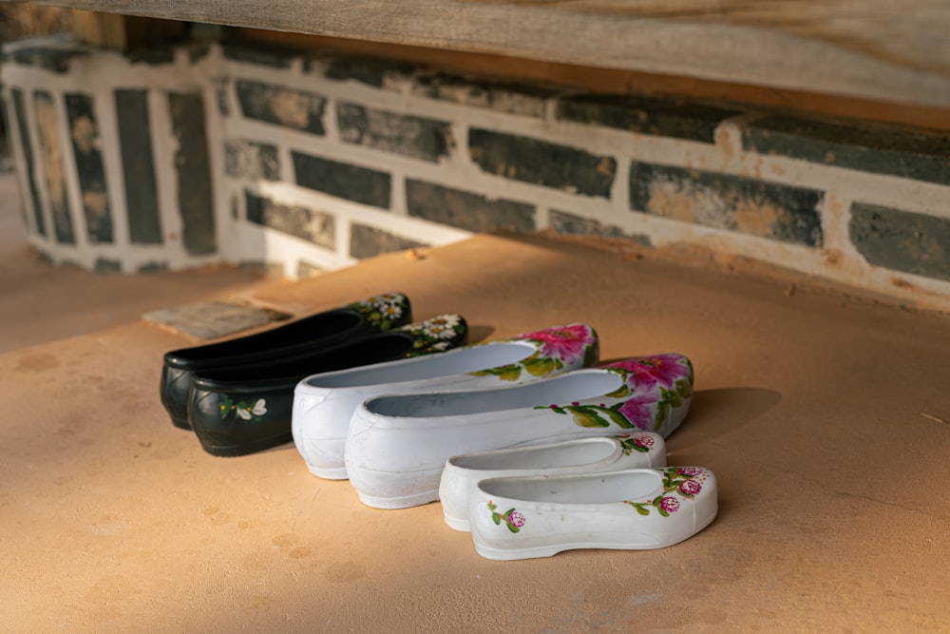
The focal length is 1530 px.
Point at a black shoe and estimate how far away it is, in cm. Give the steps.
Location: (272, 385)
Opposite edges: (192, 427), (464, 318)
Span in pixels = sqrt((464 - 192)**2 + (427 - 318)**2) = 293 px
Physical span ~ 22.1 cm
Distance = focal length * physical span / span in pixels = 1530 * 22.1 / 293 = 115.4 cm
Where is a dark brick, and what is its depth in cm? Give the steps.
Location: (727, 203)
Opposite edges: (630, 182), (820, 220)
Span in pixels = sqrt((820 - 630)**2 + (220 - 182)**2) = 194 px
Physical span ~ 18.5 cm
Distance = focal length * physical span / span in pixels = 1530 * 18.5 / 194 = 145.9 cm
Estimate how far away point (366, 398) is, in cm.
109.7
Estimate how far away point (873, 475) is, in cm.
108.3
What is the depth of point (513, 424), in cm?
107.5
